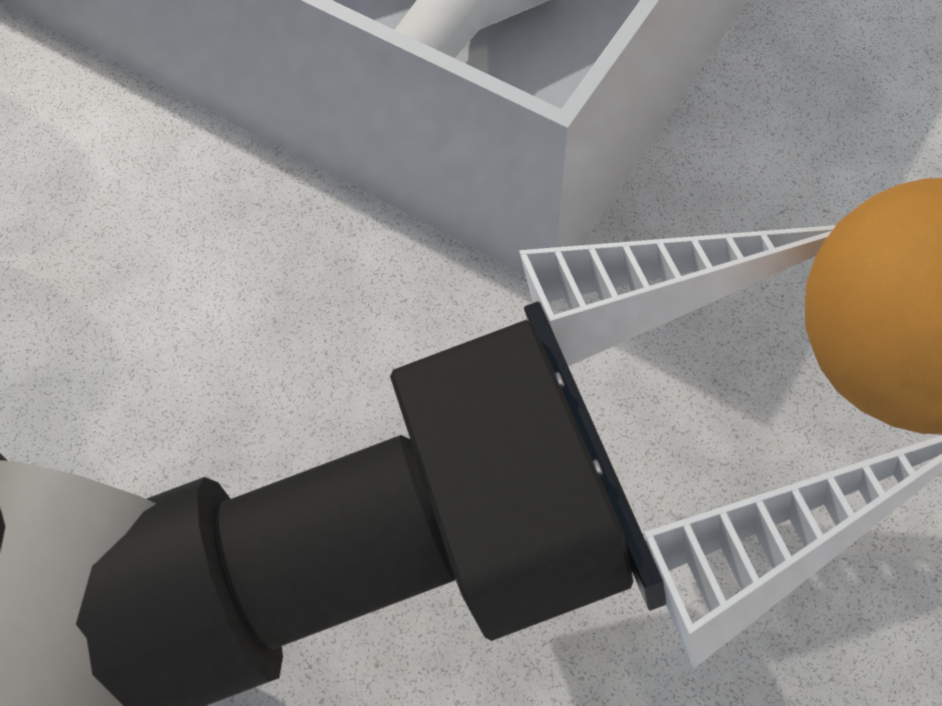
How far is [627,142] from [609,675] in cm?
23.1

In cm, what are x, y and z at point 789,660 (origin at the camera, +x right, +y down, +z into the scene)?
(12.5, 12.1, 44.8)

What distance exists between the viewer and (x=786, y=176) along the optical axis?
1.799 feet

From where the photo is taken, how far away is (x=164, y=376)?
0.51 metres

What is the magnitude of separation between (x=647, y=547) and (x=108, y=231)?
326 mm

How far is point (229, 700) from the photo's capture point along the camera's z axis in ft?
1.46

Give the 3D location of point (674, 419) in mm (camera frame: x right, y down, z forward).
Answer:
(88, 29, 494)

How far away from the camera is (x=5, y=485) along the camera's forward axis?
13.60 inches

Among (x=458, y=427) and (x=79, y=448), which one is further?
(x=79, y=448)

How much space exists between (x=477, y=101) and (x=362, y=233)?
4.88 inches

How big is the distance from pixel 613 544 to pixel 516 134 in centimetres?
17.8

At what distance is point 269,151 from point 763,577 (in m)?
0.34

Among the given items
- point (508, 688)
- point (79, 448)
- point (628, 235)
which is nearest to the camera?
point (508, 688)

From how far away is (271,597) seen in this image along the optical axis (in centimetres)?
34.3

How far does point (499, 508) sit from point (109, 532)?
118mm

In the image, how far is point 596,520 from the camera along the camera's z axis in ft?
1.08

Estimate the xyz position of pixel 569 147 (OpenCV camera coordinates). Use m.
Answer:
(0.037, -0.078, 0.432)

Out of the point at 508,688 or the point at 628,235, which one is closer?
the point at 508,688

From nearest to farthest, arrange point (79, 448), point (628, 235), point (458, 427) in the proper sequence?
1. point (458, 427)
2. point (79, 448)
3. point (628, 235)

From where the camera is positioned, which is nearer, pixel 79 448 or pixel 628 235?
pixel 79 448

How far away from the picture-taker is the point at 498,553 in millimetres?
329

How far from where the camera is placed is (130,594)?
1.097ft

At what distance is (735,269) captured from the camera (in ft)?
1.27
